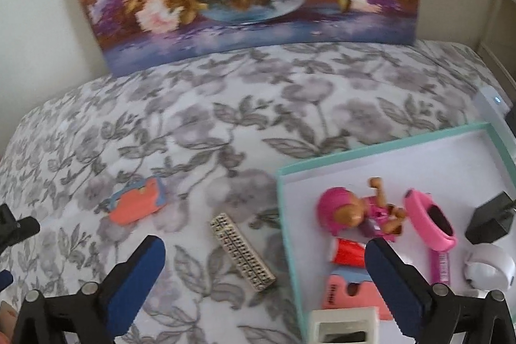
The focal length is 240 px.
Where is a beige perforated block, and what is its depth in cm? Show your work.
Location: (243, 252)
Endpoints: (231, 260), (251, 245)
Size in the image = √((251 − 231)² + (260 − 245)²) = 25 px
True size ≈ 2.1 cm
Distance = focal length × true size / size in the image = 240 × 2.1 / 25 = 20.2 cm
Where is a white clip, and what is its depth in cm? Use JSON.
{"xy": [342, 333], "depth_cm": 13.8}
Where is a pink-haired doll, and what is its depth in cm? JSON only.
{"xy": [356, 210], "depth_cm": 17.3}
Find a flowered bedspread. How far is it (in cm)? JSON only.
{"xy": [219, 134], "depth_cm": 28.3}
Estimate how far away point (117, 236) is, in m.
0.235
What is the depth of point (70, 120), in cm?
37.5
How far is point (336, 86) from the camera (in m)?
0.296
